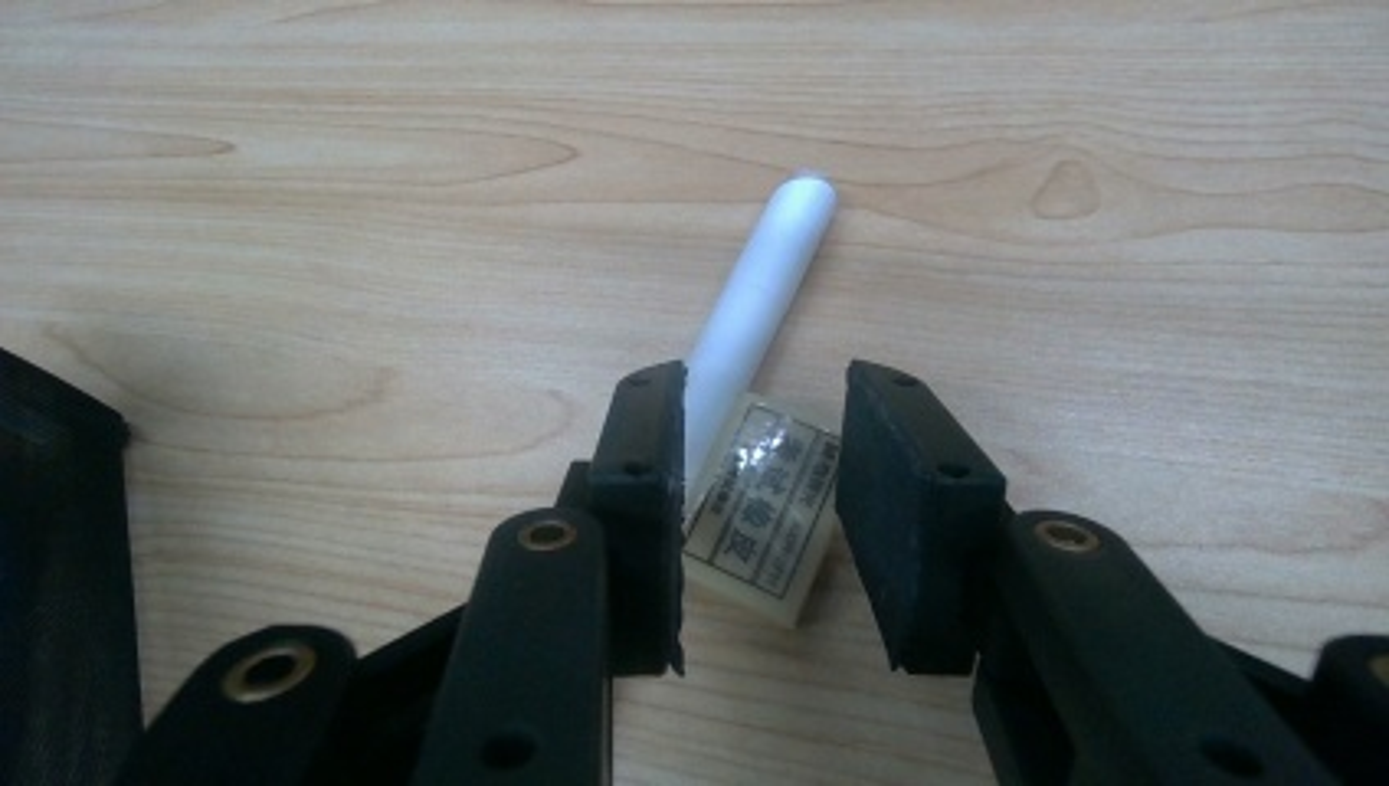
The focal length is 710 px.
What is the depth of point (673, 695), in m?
0.11
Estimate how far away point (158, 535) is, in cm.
14.3
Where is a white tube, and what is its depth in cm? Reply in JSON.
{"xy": [768, 270], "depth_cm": 13.3}
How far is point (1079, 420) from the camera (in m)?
0.12
